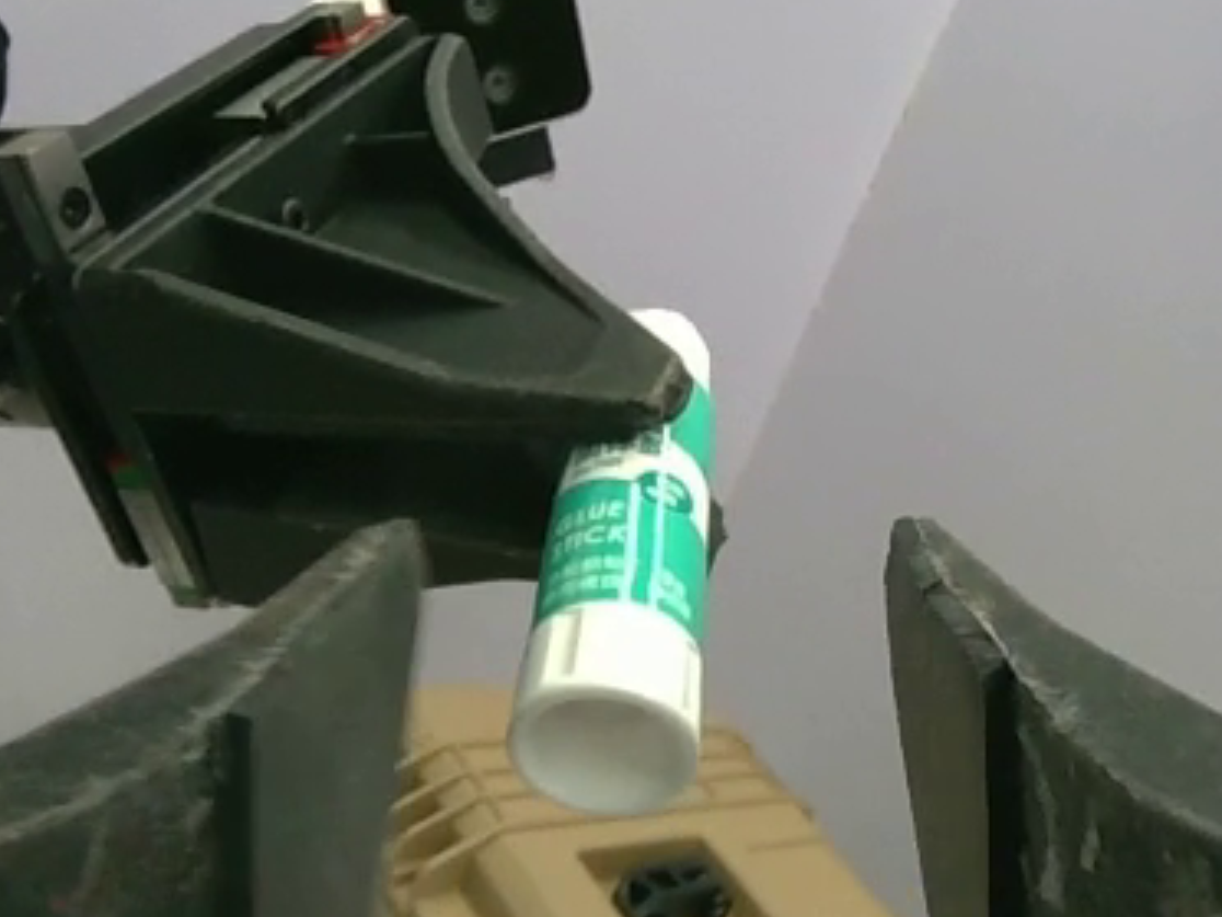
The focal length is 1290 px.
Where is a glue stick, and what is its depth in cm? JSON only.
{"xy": [606, 734], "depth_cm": 13.0}
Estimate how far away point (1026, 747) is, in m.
0.086
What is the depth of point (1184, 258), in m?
0.694
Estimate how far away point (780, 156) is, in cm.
82.2
